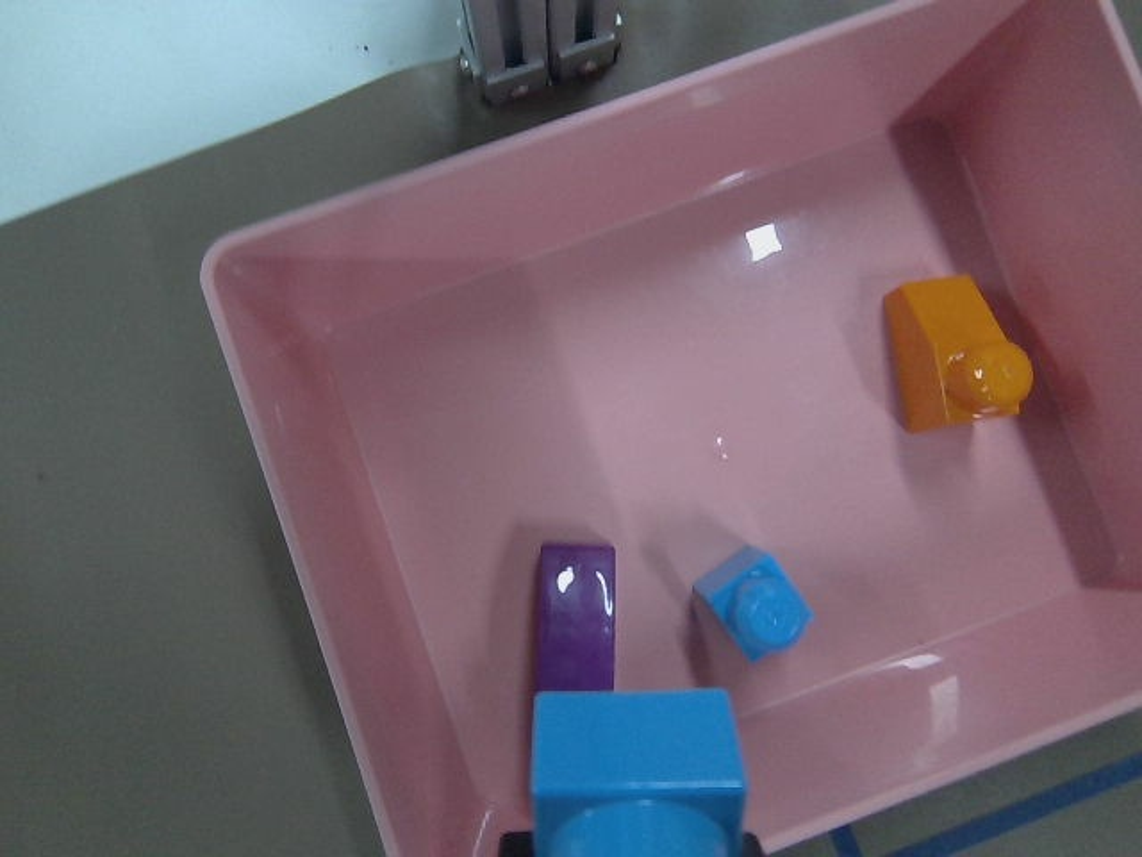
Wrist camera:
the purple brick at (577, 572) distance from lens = 35.0 centimetres
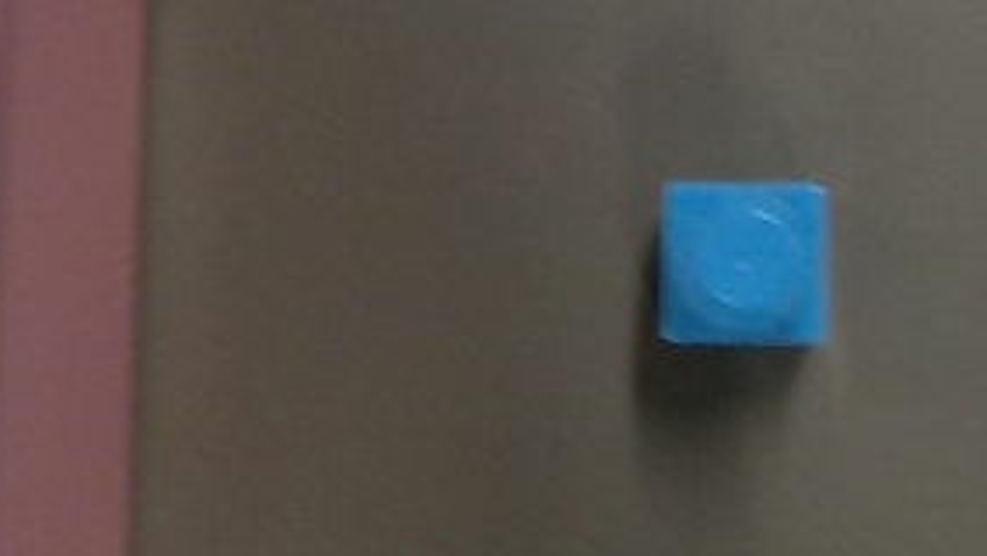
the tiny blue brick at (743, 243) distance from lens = 29.6 centimetres
